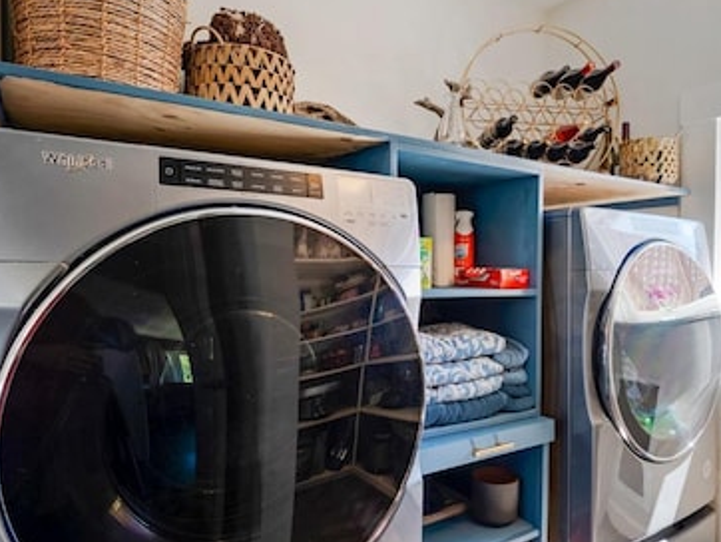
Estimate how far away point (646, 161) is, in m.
1.84
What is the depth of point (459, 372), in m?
1.27
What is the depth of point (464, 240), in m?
1.46
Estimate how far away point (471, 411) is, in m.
1.26
